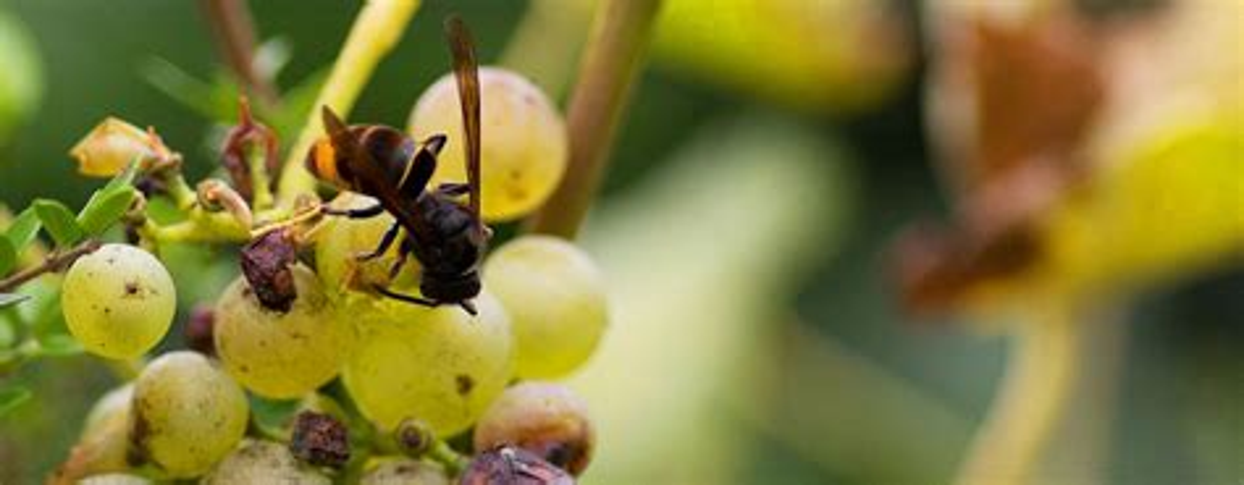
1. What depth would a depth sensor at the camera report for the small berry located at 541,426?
About 28.9 cm
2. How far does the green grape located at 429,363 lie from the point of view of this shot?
About 28.9 cm
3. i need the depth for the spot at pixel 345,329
About 28.5 cm
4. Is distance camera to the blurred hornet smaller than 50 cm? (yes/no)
Yes
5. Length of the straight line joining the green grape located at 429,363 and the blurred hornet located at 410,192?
About 1.7 cm
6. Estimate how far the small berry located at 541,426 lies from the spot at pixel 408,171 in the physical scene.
About 2.7 cm
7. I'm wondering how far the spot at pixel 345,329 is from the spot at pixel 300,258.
About 0.9 cm
